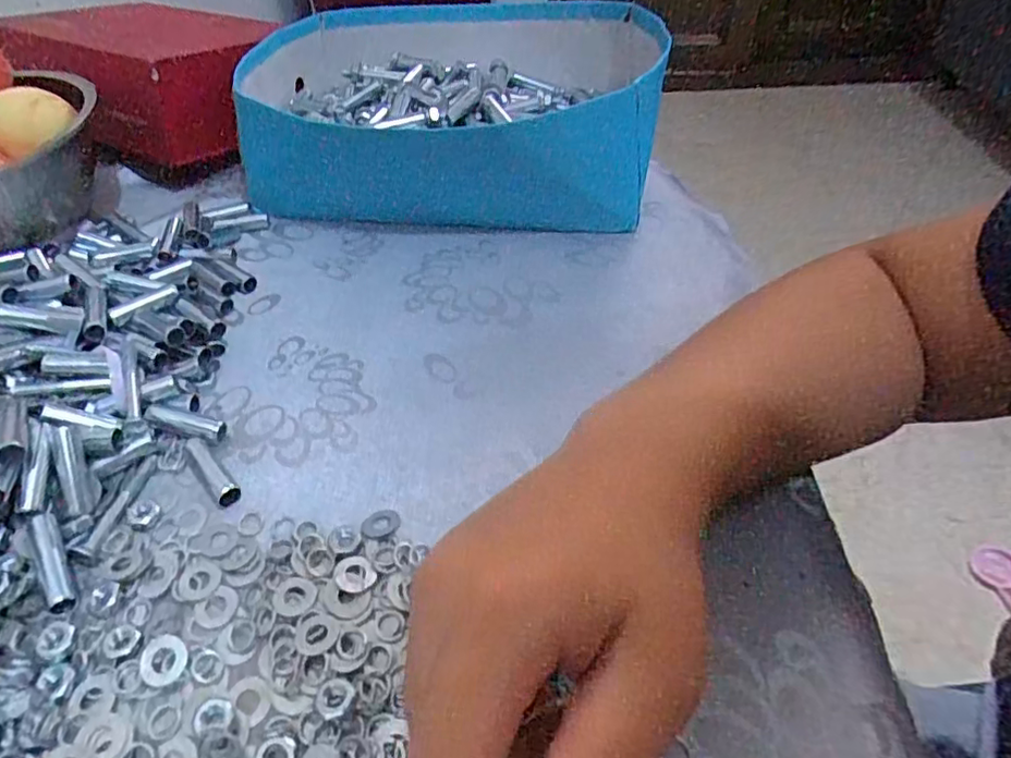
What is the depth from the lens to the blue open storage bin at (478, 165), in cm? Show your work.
Edges: (235, 115), (658, 115)
Real size across the view ≈ 33.4 cm
Size in pixels = 658 - 235 = 423 px
Focal length ≈ 650 px
Distance from the camera = focal length · real size / size in pixels = 650 · 33.4 / 423 = 51.3 cm
